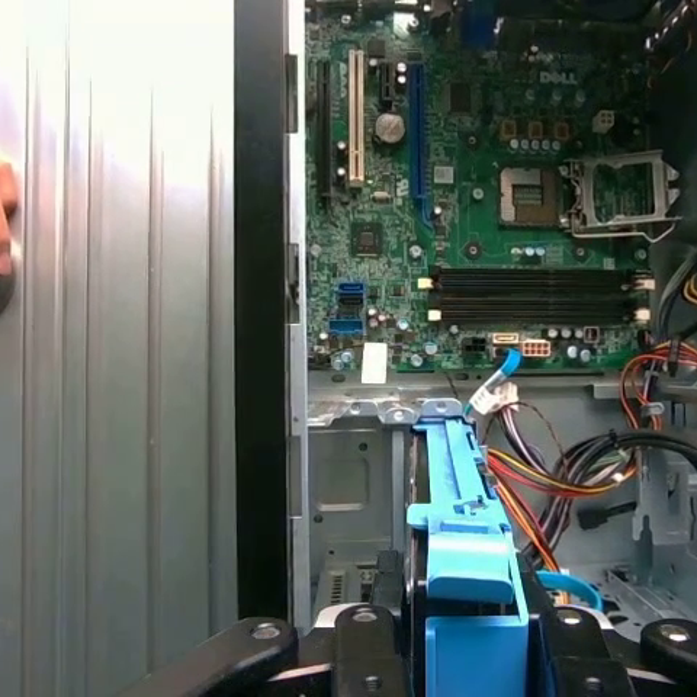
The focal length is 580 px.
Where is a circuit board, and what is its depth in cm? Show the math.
Pixel: (445, 260)
Edges: (477, 41), (477, 368)
Apparent size = 368 - 41 = 327 px
Actual size ≈ 22.2 cm
Distance = focal length * actual size / apparent size = 580 * 22.2 / 327 = 39.4 cm
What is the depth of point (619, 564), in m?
0.410
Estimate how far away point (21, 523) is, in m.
0.369
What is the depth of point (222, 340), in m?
0.386
